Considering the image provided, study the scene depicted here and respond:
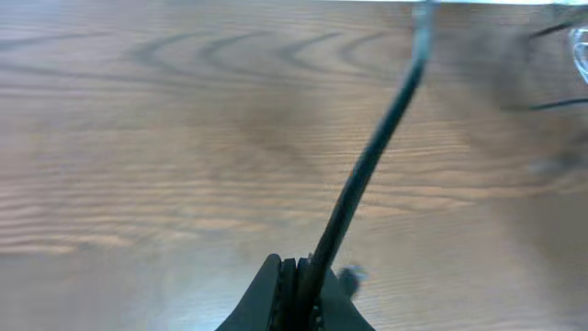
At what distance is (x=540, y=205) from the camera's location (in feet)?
1.440

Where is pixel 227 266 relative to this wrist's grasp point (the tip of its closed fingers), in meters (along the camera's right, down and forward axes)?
(-0.080, 0.085, 0.257)

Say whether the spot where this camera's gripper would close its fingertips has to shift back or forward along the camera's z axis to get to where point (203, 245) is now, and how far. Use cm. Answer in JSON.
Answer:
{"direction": "forward", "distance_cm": 25.9}

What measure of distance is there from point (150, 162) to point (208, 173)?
0.237 feet

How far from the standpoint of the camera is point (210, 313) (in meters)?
0.336

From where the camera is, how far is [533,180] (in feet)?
1.471

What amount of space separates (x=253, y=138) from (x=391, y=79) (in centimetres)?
23.4

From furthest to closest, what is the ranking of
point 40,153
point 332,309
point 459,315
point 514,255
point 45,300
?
point 514,255, point 459,315, point 40,153, point 45,300, point 332,309

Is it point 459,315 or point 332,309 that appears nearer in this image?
point 332,309

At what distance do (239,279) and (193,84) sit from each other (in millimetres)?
263

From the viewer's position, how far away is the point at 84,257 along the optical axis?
33.1 centimetres

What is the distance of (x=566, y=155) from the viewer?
471 mm

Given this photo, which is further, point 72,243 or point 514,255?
point 514,255

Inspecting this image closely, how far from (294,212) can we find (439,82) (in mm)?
313

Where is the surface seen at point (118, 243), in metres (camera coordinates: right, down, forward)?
(-0.205, 0.089, 0.341)

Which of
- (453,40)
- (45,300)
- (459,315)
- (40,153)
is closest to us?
(45,300)

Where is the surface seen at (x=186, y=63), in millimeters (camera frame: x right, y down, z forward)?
(-152, -142, 414)

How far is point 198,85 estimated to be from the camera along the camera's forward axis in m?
0.408

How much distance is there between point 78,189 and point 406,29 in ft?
1.727

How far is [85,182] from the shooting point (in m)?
0.353

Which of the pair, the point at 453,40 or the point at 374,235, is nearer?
the point at 374,235

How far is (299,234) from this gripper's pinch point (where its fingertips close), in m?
0.284

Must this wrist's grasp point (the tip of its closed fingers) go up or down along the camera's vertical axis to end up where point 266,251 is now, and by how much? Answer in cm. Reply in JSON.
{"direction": "down", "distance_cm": 7.0}

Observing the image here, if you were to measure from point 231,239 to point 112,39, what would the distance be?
0.320 meters

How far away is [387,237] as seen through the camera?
0.391 m

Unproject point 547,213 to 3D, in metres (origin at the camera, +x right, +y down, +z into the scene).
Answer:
(0.371, 0.071, 0.437)

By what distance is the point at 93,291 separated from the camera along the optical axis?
1.064ft
